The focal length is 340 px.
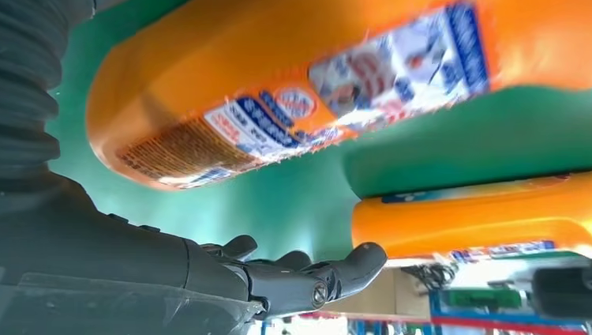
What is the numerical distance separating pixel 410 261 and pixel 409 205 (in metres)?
0.060

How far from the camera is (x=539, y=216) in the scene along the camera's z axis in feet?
0.917

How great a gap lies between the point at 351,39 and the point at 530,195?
0.855 feet

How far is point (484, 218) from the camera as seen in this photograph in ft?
0.988

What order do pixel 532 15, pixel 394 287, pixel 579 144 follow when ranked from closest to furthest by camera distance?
pixel 532 15
pixel 579 144
pixel 394 287

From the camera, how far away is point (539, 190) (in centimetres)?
28.8

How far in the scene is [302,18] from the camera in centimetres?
12.1

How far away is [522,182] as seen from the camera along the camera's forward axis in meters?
0.303

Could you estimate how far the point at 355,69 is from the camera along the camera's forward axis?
0.123m

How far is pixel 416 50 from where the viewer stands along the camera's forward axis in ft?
0.378

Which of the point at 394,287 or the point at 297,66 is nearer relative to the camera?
the point at 297,66

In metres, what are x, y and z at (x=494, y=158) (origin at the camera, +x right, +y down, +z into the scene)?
(0.167, -0.008, 0.286)

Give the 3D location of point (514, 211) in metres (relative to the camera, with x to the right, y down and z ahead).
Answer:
(0.188, 0.038, 0.292)

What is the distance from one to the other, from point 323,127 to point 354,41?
40 millimetres

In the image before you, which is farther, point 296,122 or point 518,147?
point 518,147

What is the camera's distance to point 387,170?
12.60 inches

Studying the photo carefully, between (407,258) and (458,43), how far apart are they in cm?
27.3

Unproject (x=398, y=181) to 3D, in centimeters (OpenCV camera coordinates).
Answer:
(10.2, 1.4, 33.9)

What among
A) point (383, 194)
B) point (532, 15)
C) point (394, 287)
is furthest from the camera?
point (394, 287)

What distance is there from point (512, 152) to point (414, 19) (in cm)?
22.1

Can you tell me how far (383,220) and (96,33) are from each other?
11.23 inches

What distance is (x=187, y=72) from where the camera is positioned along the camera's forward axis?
0.482ft

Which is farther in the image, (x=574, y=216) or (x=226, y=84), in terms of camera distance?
(x=574, y=216)
